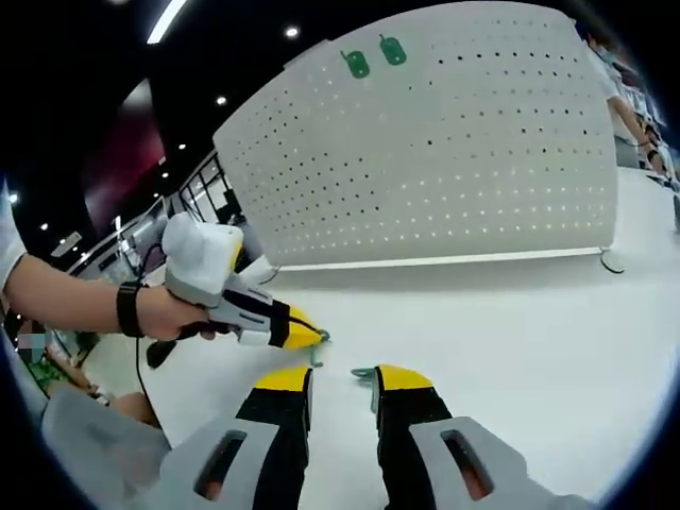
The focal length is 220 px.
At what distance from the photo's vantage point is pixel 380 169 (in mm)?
292

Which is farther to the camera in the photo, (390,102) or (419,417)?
(390,102)

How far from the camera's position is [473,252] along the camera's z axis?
290mm

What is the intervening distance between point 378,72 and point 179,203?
7165 mm

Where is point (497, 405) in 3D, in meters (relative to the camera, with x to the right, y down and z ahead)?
(0.123, 0.114, 0.120)

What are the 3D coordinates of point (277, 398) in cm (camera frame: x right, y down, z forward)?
(-2.4, 5.0, 6.9)

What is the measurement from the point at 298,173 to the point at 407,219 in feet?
0.648

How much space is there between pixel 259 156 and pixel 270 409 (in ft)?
1.378

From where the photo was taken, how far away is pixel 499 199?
232 mm

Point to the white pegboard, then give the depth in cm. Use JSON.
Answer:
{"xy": [446, 160], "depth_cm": 24.3}

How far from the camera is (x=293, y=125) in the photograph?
1.007 ft

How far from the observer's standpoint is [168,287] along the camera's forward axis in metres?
0.163

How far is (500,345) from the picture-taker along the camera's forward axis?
166 millimetres

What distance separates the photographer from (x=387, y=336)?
241 millimetres

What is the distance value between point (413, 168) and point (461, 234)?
11.4 cm

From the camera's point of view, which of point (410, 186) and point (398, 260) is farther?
point (398, 260)

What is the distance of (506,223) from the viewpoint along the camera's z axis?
0.243m

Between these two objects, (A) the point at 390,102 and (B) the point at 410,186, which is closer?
(A) the point at 390,102
